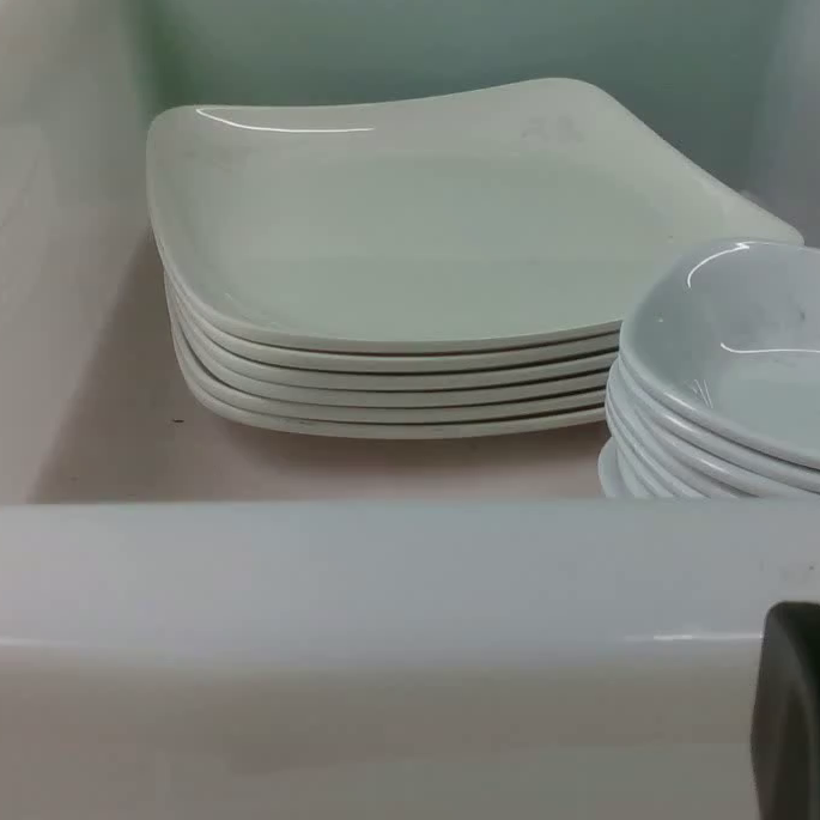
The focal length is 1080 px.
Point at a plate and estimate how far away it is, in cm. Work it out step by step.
Pixel: (456, 223)
Edges: (158, 242), (742, 197)
Span in pixels = √((742 − 158)² + (242 − 197)²) = 586 px
Physical span ≈ 23.5 cm
Depth = focal length × physical span ÷ span in pixels = 1080 × 23.5 ÷ 586 = 43.3 cm
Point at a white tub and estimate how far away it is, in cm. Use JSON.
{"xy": [206, 656], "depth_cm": 13.6}
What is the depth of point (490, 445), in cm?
41.2
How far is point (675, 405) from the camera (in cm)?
28.0
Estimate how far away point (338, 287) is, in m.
0.419
